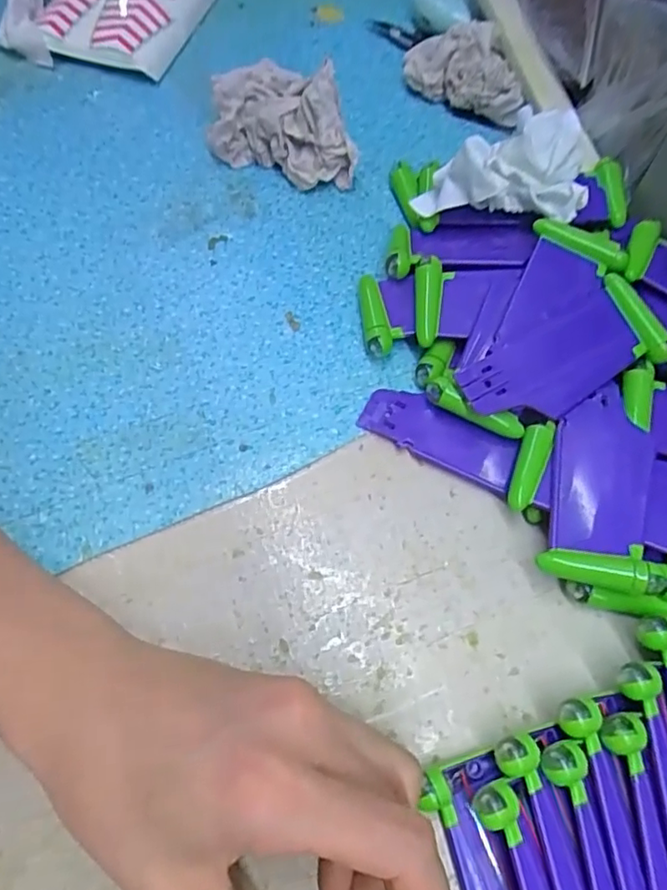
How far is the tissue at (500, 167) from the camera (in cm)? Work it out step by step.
Endpoints: (412, 200), (583, 207)
Physical size ~ 8.1 cm
Size in the image = sqrt((583 - 412)**2 + (207 - 200)**2) = 171 px
Focal length ~ 600 px
Depth = focal length * physical size / size in the image = 600 * 8.1 / 171 = 28.4 cm
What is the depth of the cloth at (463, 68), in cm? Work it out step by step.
Endpoints: (403, 81), (519, 82)
Physical size ~ 6.6 cm
Size in the image = sqrt((519 - 403)**2 + (82 - 81)**2) = 116 px
Depth = focal length * physical size / size in the image = 600 * 6.6 / 116 = 34.1 cm
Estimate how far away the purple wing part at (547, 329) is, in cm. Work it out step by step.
Endpoints: (579, 256), (482, 414)
Physical size ~ 7.9 cm
Size in the image = sqrt((579 - 482)**2 + (414 - 256)**2) = 185 px
Depth = focal length * physical size / size in the image = 600 * 7.9 / 185 = 25.6 cm
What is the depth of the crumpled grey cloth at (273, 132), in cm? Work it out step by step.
Endpoints: (207, 140), (352, 140)
Physical size ~ 7.7 cm
Size in the image = 352 - 207 = 145 px
Depth = focal length * physical size / size in the image = 600 * 7.7 / 145 = 31.9 cm
